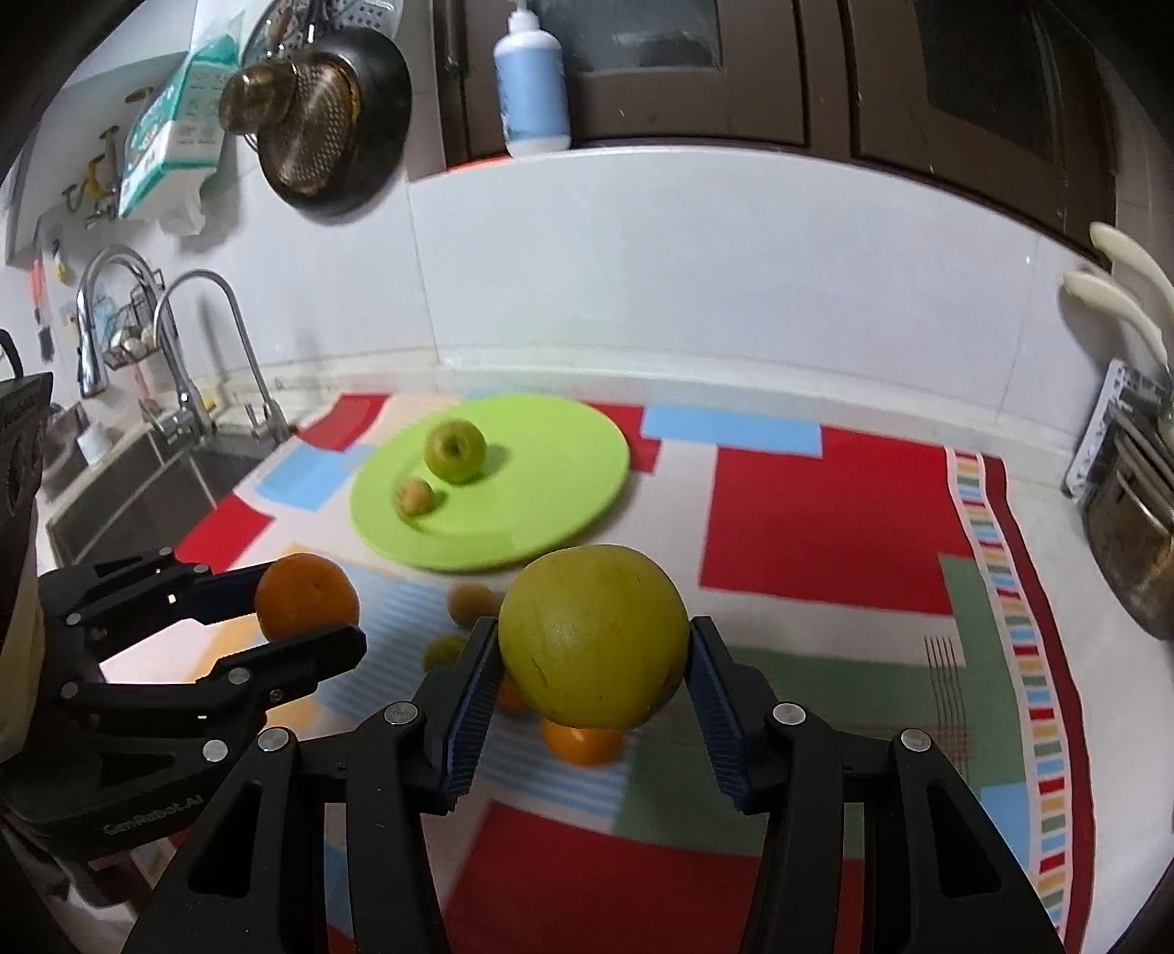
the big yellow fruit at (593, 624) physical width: 5cm
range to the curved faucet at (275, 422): 46cm
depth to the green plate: 35cm
